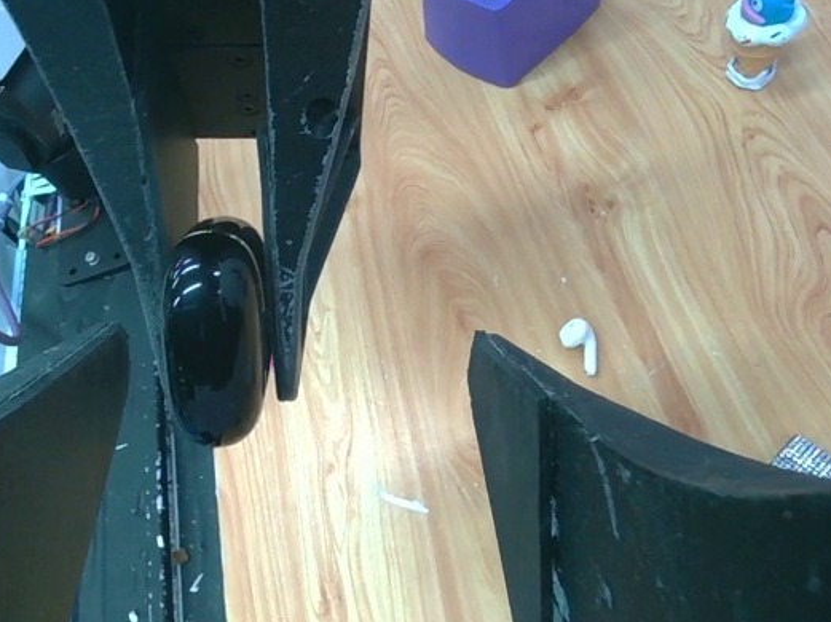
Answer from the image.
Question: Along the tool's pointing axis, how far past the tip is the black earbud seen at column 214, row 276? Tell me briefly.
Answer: Approximately 1.2 cm.

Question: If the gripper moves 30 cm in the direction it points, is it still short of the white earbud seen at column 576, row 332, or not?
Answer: no

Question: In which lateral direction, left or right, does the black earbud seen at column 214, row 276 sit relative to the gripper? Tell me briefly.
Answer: Should be left.

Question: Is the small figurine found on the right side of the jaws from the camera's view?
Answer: yes

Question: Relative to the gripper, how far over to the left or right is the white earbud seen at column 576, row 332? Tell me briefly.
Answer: Roughly 14.7 cm right for the white earbud seen at column 576, row 332.

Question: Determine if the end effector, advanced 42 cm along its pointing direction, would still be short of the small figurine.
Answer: no

